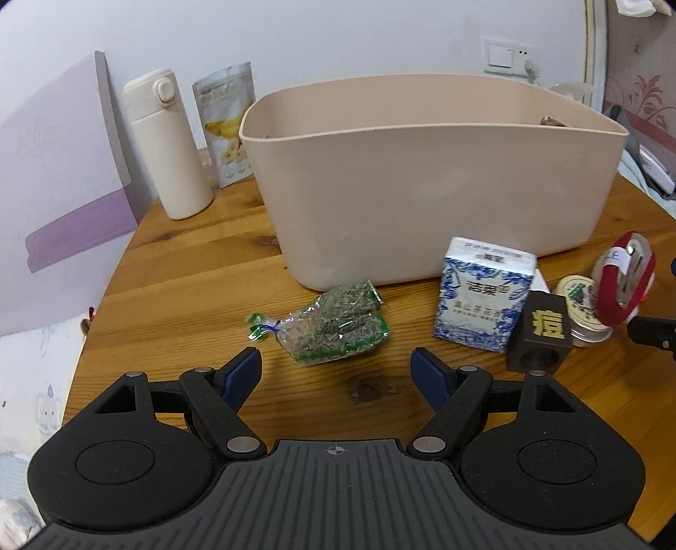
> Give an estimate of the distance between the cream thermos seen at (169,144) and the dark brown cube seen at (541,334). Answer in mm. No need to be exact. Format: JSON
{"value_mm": 371}
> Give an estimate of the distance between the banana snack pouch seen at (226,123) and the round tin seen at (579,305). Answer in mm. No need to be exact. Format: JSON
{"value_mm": 419}
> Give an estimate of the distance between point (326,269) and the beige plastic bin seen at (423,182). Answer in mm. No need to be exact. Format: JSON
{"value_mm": 83}
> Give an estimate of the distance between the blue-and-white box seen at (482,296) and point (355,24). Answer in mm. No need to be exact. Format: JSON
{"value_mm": 588}
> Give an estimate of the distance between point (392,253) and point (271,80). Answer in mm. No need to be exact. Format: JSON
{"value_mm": 510}
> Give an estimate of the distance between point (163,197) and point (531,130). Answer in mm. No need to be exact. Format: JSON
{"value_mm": 370}
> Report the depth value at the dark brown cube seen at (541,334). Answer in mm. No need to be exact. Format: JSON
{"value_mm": 143}
